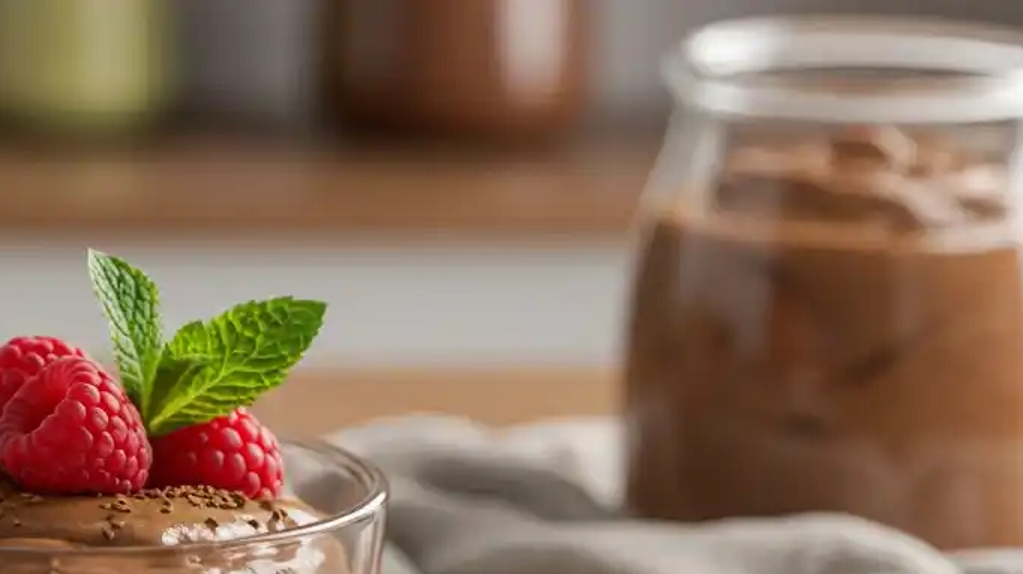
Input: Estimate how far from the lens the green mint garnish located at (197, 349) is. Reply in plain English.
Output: From the viewpoint of this photo, the green mint garnish located at (197, 349) is 0.56 metres away.
